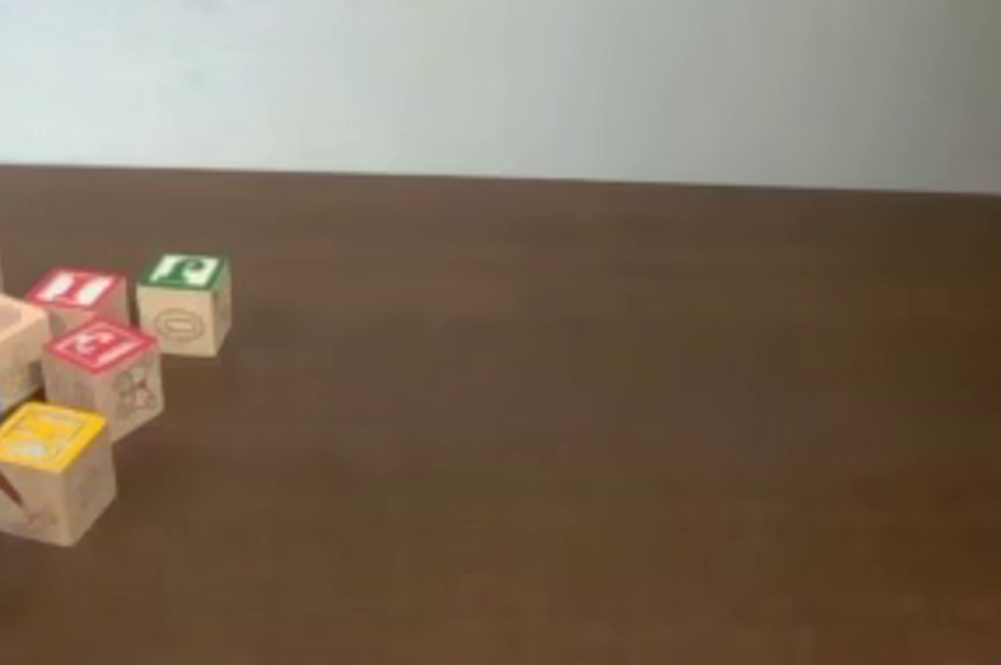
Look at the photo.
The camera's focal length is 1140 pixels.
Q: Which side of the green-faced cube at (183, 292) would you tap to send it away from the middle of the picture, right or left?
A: right
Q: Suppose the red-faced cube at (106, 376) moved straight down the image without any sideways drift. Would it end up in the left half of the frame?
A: yes
